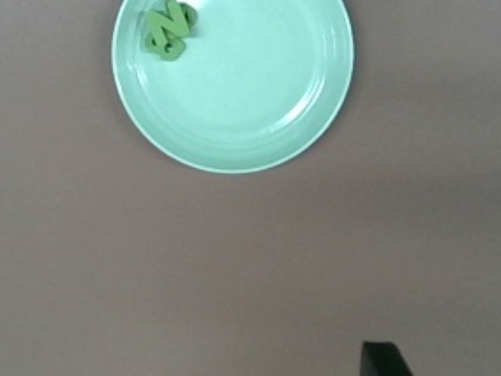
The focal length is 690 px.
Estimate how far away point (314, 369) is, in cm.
63.4
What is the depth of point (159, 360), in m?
0.642
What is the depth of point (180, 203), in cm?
61.6
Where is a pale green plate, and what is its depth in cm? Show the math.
Location: (256, 87)
Endpoints: (112, 52), (353, 52)
Size in the image = 353 − 112 = 241 px
True size ≈ 20.0 cm
Distance = focal length × true size ÷ size in the image = 690 × 20.0 ÷ 241 = 57.3 cm
